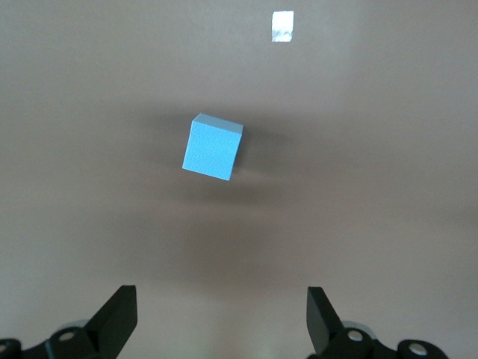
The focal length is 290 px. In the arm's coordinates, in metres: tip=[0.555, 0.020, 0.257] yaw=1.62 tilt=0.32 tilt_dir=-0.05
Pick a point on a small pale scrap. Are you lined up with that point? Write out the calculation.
Small pale scrap: pixel (282, 19)
Where the gripper would land: (239, 152)
Offset right in the image ≈ 0.056 m
Offset up in the image ≈ 0.164 m
Image right, in the arm's axes = (cos(yaw), sin(yaw)) = (cos(1.62), sin(1.62)) = (-0.049, 0.999)
Image up, in the arm's axes = (-sin(yaw), cos(yaw)) = (-0.999, -0.049)
Move = offset right · image right + offset up · image up = 0.056 · (-0.049, 0.999) + 0.164 · (-0.999, -0.049) = (-0.167, 0.048) m
Target = tip + move = (0.555, 0.020) + (-0.167, 0.048) = (0.388, 0.068) m
Distance to move = √((-0.167)² + 0.048²) = 0.174 m
Lined up (within 0.02 m)? 0.174 ≥ 0.02, so no
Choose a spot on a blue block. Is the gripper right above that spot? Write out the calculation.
Blue block: pixel (214, 137)
Where the gripper would land: (239, 152)
Offset right in the image ≈ -0.025 m
Offset up in the image ≈ 0.036 m
Image right, in the arm's axes = (cos(yaw), sin(yaw)) = (cos(1.62), sin(1.62)) = (-0.049, 0.999)
Image up, in the arm's axes = (-sin(yaw), cos(yaw)) = (-0.999, -0.049)
Move = offset right · image right + offset up · image up = -0.025 · (-0.049, 0.999) + 0.036 · (-0.999, -0.049) = (-0.035, -0.027) m
Target = tip + move = (0.555, 0.020) + (-0.035, -0.027) = (0.520, -0.007) m
Distance to move = √((-0.035)² + (-0.027)²) = 0.044 m
Lined up (within 0.02 m)? 0.044 ≥ 0.02, so no
